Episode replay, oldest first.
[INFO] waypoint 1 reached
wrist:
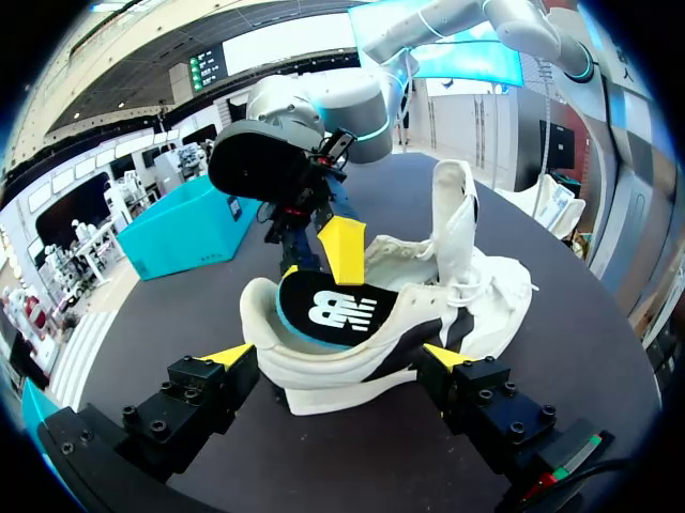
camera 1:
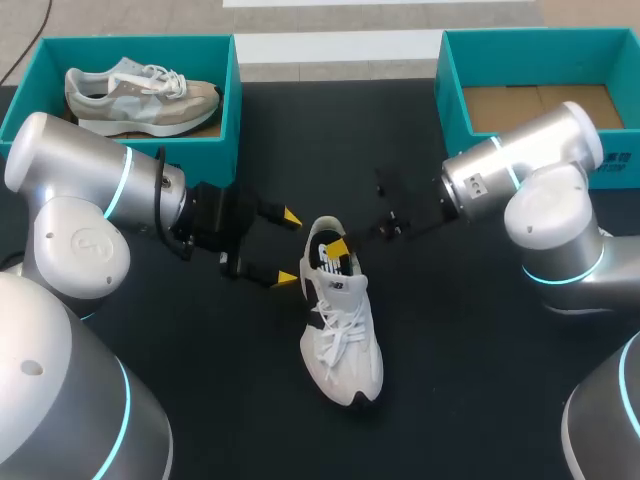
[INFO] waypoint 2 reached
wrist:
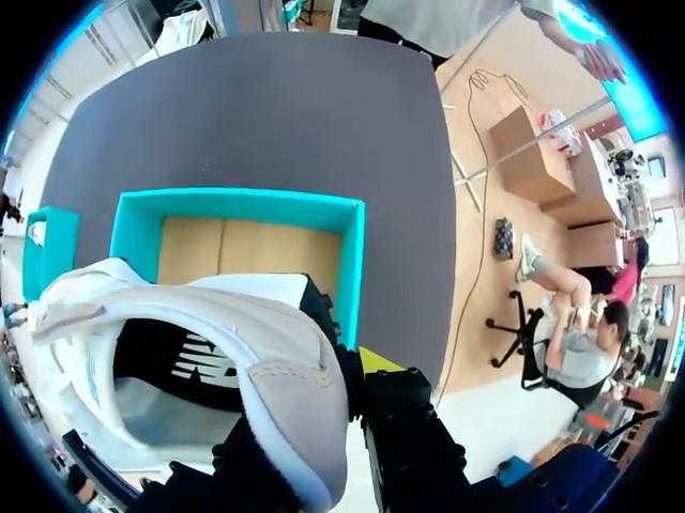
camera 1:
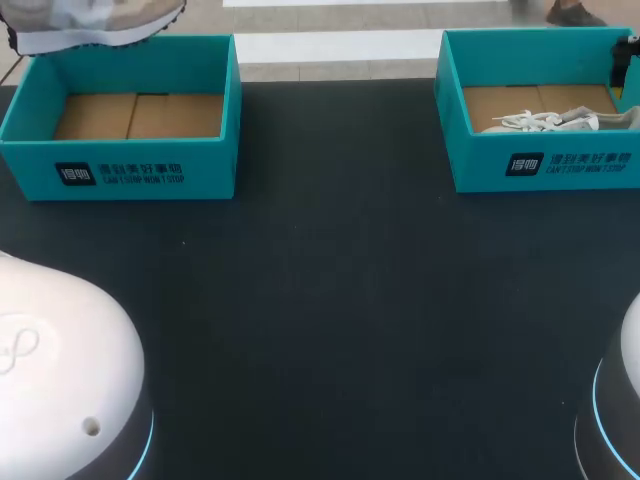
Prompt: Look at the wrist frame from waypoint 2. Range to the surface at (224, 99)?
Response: It's roughly 0.377 m from the lens.

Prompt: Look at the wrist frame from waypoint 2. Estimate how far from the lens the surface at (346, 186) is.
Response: The camera is 0.401 m from the surface at (346, 186).

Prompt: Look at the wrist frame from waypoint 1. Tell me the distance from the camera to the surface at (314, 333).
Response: About 0.125 m from the camera.

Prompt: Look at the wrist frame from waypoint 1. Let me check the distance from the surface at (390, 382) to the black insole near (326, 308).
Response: My estimate is 0.091 m.

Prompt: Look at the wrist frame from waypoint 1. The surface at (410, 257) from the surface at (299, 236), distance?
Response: About 0.098 m, straight-line.

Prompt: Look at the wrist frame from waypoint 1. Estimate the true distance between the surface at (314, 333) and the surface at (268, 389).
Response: It's about 0.126 m.

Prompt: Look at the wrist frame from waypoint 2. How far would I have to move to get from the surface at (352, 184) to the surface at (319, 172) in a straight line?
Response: Roughly 0.066 m.

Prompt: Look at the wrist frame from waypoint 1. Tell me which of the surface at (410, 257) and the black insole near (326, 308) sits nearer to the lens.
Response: That would be the black insole near (326, 308).

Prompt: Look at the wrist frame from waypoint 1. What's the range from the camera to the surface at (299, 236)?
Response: Estimated at 0.201 m.

